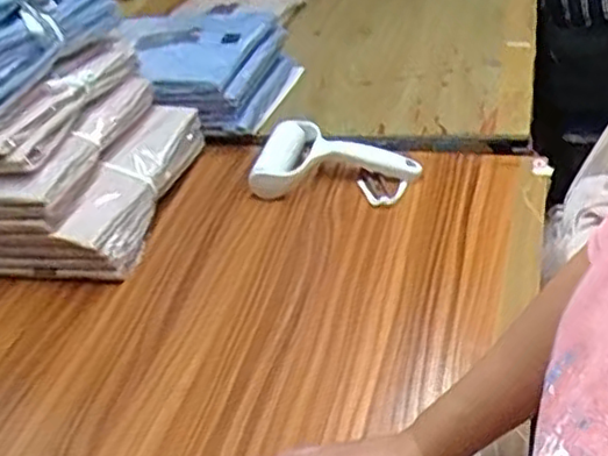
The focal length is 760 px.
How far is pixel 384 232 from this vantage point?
2.730 feet

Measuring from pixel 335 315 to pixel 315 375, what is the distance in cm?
7.7

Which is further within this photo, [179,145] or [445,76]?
[445,76]

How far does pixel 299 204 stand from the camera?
2.937 ft

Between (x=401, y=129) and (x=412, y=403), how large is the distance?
1.449 feet

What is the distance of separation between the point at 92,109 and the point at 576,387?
0.724 meters

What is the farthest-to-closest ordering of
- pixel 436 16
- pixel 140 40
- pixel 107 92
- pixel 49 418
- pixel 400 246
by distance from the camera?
pixel 436 16 → pixel 140 40 → pixel 107 92 → pixel 400 246 → pixel 49 418

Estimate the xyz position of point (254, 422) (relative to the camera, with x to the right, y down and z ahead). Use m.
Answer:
(-0.041, 0.163, 0.642)

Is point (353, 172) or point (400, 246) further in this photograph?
point (353, 172)

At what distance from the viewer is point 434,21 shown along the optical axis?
50.85 inches

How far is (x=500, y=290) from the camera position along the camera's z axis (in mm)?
728

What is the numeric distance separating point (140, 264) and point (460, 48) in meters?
0.614

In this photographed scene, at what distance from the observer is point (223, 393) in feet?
2.218

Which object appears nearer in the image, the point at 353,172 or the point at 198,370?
the point at 198,370

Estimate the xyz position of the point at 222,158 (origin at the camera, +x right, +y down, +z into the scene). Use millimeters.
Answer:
(-102, -88, 988)

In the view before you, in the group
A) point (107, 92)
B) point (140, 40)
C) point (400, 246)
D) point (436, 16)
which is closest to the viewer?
point (400, 246)

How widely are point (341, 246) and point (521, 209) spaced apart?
8.03 inches

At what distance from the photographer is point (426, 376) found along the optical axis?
655 mm

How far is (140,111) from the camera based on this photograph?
94.5 centimetres

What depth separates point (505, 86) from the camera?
3.343 ft

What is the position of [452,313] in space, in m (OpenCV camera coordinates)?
(0.142, 0.082, 0.715)

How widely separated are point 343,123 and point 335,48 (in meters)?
0.289

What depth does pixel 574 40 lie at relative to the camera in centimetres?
131.2
